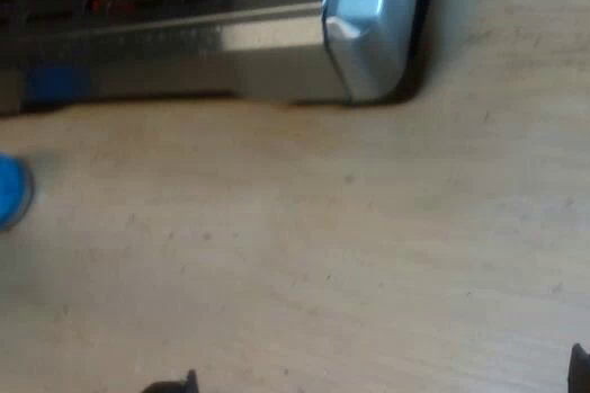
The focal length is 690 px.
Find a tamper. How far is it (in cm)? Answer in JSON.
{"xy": [11, 188], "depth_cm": 40.9}
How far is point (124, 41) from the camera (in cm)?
34.3
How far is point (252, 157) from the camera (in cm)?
36.2
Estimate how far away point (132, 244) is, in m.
0.381
